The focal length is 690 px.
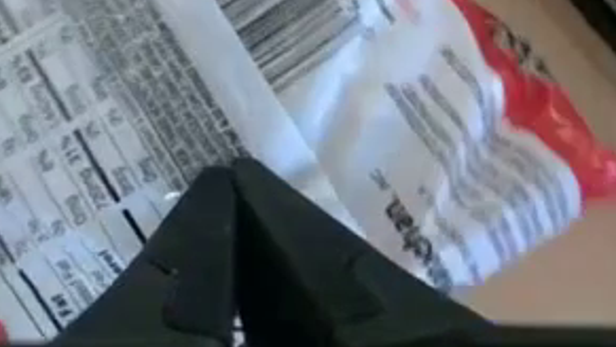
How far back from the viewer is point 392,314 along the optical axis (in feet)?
0.22

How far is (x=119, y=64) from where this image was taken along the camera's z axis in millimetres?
110

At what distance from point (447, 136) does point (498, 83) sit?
14 mm

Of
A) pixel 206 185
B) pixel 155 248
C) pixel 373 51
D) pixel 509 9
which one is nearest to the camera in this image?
pixel 155 248

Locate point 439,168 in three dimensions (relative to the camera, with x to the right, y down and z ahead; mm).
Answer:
(21, -1, 122)

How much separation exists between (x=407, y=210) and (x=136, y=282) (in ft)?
0.20

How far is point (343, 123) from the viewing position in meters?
0.12

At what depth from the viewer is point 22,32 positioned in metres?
0.11

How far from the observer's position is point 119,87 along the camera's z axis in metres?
0.11

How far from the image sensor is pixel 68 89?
0.358ft

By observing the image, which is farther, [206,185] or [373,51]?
[373,51]

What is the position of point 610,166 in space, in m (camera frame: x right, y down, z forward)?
(0.053, -0.002, 0.138)

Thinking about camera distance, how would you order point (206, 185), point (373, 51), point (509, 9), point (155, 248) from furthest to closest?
1. point (509, 9)
2. point (373, 51)
3. point (206, 185)
4. point (155, 248)

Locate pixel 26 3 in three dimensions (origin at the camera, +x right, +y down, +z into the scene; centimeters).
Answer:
(-4.7, -2.8, 10.7)

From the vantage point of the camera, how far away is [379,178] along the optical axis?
0.390 feet

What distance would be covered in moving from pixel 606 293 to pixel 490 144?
38 millimetres

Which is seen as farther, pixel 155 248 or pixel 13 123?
pixel 13 123

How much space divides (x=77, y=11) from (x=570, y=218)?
9.1 centimetres

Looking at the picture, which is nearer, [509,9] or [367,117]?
[367,117]

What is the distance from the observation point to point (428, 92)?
4.77 inches

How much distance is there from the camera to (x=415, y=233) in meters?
0.12

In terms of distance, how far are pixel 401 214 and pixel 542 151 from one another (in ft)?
0.09

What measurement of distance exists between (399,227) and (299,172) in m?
0.02
